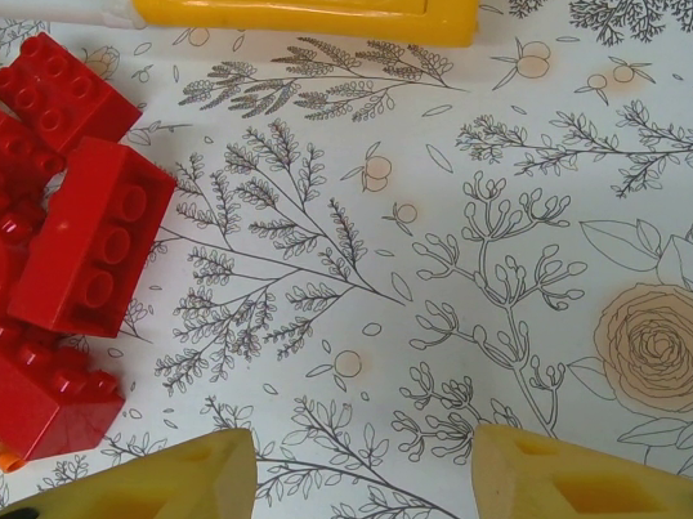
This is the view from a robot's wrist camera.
**Question:** What is the depth value of point (348, 5) (inches)?
**Answer:** 6.3

**Question:** Between point (70, 220) and point (165, 241), what's closest to the camera?
**Answer:** point (70, 220)

**Question:** Distance of point (132, 211) from the lens (inches)?
**Answer:** 7.0

**Question:** I want to know how far point (37, 502) is from the camera. (Unit: inches)
**Answer:** 2.6

**Question:** Distance of point (165, 241) relative to point (327, 169) (inches)?
**Answer:** 2.6

**Question:** Straight-line distance, point (70, 220) to point (132, 211) (inches)?
**Answer:** 0.8

**Question:** So how far away from us is point (67, 77) in this picture (inches)?
**Answer:** 7.6

